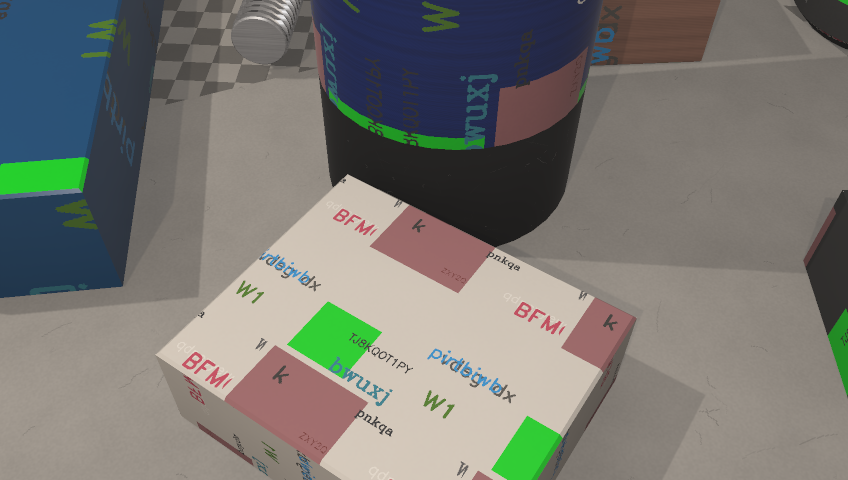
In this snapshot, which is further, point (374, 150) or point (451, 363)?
point (374, 150)

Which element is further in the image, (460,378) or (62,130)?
(62,130)

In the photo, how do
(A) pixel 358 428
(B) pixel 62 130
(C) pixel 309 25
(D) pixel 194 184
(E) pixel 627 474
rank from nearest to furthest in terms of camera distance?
(A) pixel 358 428 < (E) pixel 627 474 < (B) pixel 62 130 < (D) pixel 194 184 < (C) pixel 309 25

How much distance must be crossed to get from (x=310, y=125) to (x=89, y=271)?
3.45 inches

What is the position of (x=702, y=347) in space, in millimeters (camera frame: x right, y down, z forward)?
(73, 28, 214)

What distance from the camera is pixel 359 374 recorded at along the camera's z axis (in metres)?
0.17

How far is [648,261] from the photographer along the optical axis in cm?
23.4

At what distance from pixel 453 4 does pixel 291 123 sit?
11.1 centimetres

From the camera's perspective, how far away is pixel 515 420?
16.8cm

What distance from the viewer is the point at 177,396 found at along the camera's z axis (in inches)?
7.47

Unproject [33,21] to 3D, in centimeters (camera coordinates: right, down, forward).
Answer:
(-11.7, -6.5, 24.3)

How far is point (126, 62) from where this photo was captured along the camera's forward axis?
0.25 m

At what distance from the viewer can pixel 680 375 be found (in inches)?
8.22

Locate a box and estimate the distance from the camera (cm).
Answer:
[395,353], 17.9 cm

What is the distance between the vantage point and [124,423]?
19.8cm

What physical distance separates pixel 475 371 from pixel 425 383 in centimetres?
1.1

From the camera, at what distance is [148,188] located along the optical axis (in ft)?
0.82

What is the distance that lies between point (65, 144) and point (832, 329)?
0.670 ft
